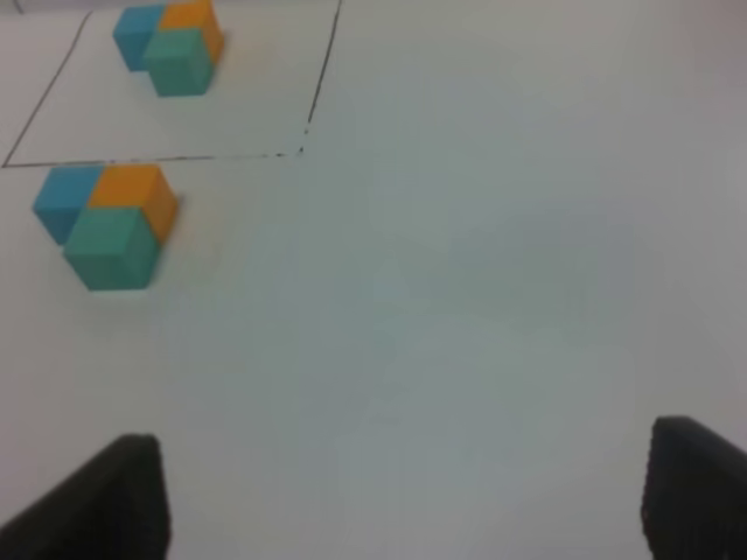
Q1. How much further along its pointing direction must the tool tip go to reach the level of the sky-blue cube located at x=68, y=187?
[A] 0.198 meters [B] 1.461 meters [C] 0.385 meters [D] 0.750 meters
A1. [C] 0.385 meters

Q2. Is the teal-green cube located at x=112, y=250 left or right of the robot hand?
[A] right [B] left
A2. [B] left

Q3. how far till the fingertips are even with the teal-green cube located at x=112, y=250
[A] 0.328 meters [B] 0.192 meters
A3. [A] 0.328 meters

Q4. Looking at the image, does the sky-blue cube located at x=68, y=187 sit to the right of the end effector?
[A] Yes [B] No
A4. [B] No

